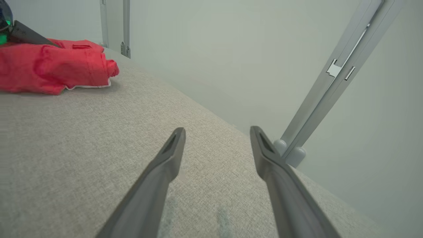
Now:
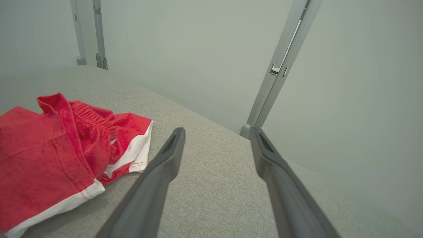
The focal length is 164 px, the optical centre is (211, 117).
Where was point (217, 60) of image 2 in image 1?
[252, 52]
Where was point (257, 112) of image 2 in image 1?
[300, 125]
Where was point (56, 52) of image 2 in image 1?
[78, 35]
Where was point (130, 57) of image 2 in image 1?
[153, 46]
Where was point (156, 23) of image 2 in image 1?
[184, 7]
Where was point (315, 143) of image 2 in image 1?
[382, 181]
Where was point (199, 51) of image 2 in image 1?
[231, 40]
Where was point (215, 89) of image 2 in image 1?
[245, 89]
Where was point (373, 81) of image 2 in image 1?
out of view
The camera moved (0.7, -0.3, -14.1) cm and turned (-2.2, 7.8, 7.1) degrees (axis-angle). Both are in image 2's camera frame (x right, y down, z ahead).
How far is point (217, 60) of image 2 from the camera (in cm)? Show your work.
In image 1: (252, 52)
Lens distortion: small
Without the rotation = (252, 52) rotated by (2.2, -7.8, -7.1) degrees = (221, 43)
Parallax in y = 43 - 60 = -17 px
Pixels from centre = 43 - 117 = -74 px
Depth = (focal length · move down - pixels from centre · move ahead) / parallax = (164 · (-0.3) - (-74) · (-14.1)) / (-17) = (-49.2 - 1043.4) / (-17) = -1092.6 / (-17) = 64.3 cm
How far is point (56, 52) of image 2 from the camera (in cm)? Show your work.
In image 1: (78, 35)
Lens distortion: too large to triangulate
Depth by eye ≈ 77.3 cm
